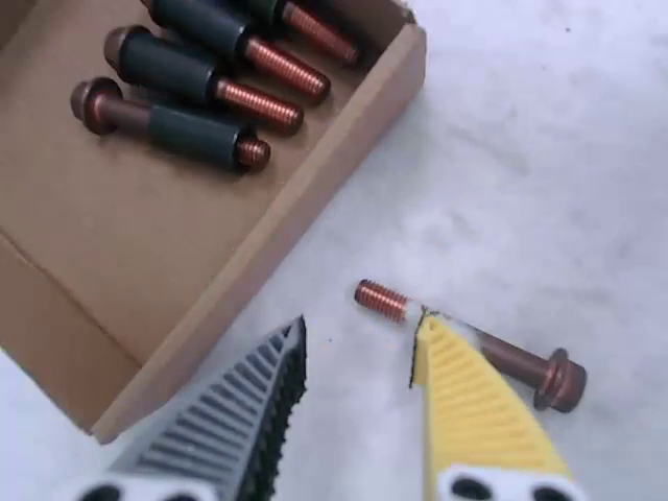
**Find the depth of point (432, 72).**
approximately 6.5in

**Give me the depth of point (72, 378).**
approximately 5.9in

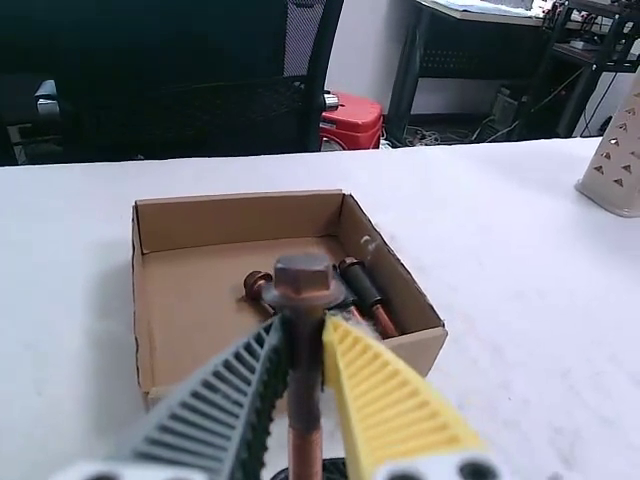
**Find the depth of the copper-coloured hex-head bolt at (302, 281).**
approximately 4.7in

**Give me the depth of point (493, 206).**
approximately 17.1in

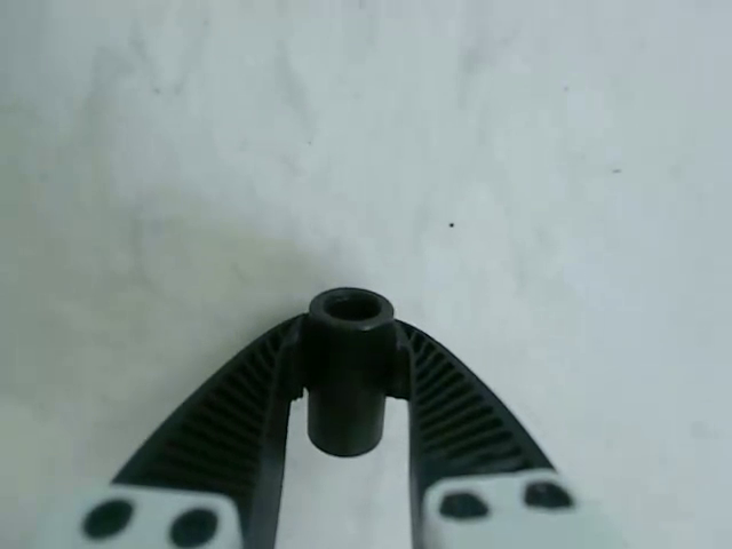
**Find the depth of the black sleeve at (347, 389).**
approximately 4.7in

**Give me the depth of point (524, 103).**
approximately 5.7in

